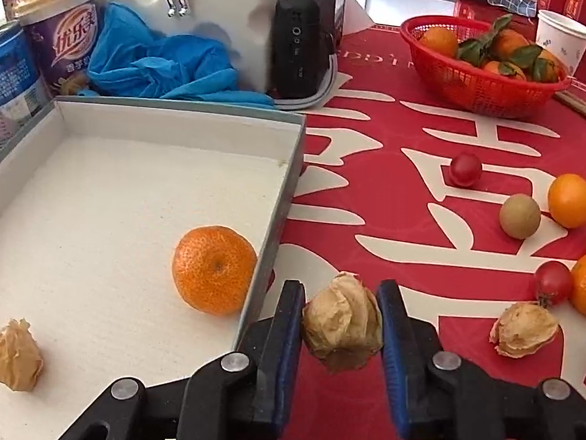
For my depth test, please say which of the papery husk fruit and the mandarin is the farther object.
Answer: the mandarin
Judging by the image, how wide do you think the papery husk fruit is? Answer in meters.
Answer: 0.026 meters
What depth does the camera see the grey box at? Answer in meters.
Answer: 0.179 meters
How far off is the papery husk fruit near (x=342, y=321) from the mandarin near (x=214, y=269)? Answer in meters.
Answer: 0.061 meters
